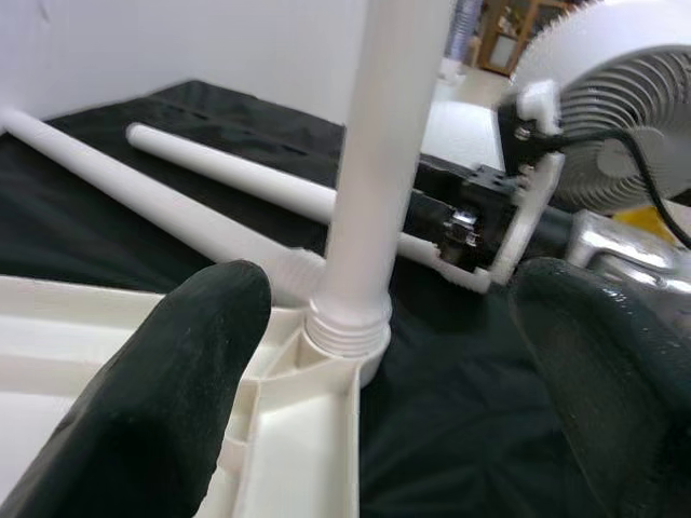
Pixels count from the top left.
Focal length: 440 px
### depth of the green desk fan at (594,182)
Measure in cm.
This photo doesn't show any green desk fan.

